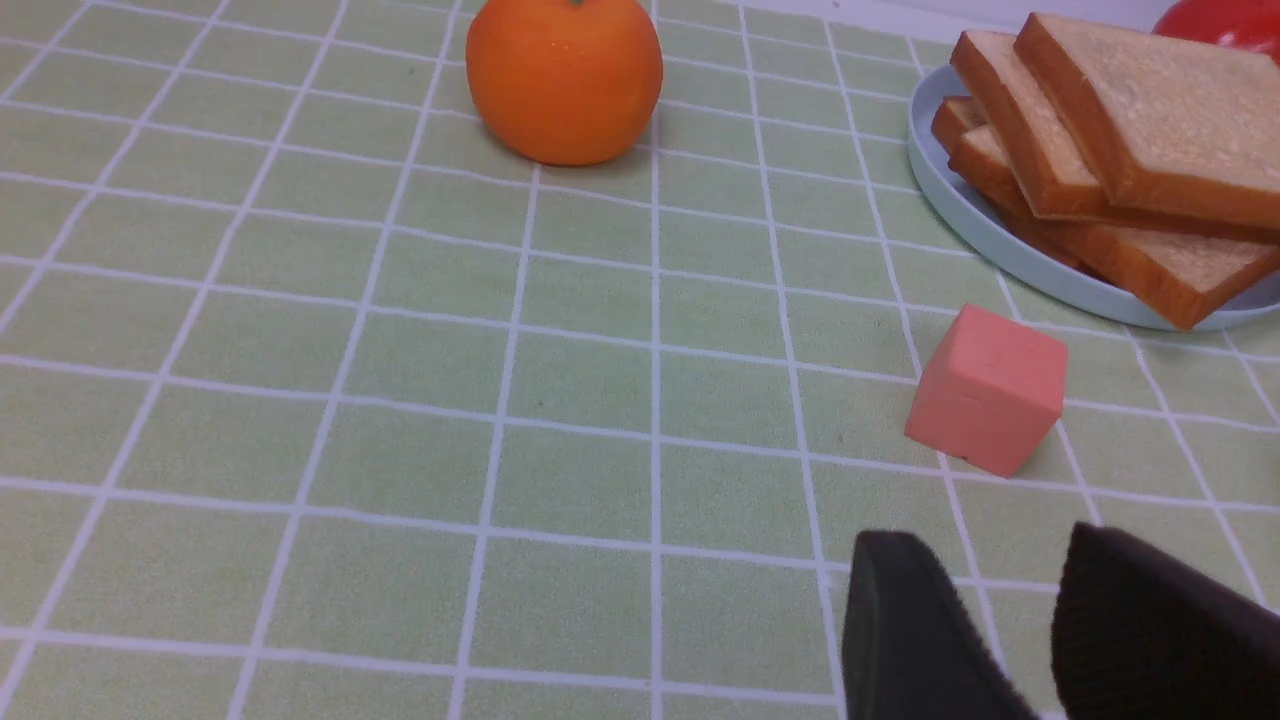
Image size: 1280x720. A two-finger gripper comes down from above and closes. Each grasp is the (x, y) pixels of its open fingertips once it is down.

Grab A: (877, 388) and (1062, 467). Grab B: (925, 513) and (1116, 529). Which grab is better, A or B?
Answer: A

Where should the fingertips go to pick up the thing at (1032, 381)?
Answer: [[886, 372], [1057, 442]]

